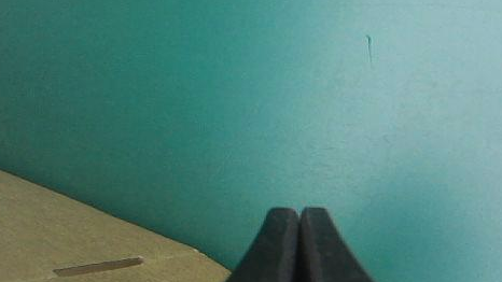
<question>Along the viewing direction, how far away is the teal-green cover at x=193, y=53 in cm? Round it.</question>
<answer>32 cm</answer>
<question>With respect to the gripper, is the teal-green cover located on the left or on the right?</question>
<answer>left</answer>
